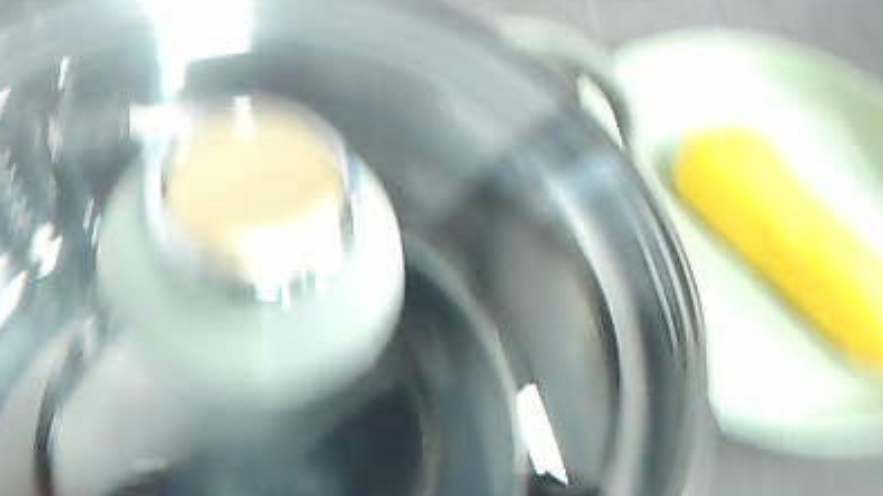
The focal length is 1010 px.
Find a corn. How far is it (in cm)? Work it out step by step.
Pixel: (732, 177)
Edge pixels: (779, 291), (843, 226)
Apparent size = sqrt((843 - 779)^2 + (291 - 226)^2) = 91 px
Physical size: about 3.7 cm
Depth = focal length * physical size / apparent size = 1010 * 3.7 / 91 = 41.1 cm
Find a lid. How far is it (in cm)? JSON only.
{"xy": [251, 233], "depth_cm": 20.6}
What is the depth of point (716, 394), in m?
0.412
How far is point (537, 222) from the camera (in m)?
0.304
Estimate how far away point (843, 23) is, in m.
0.525
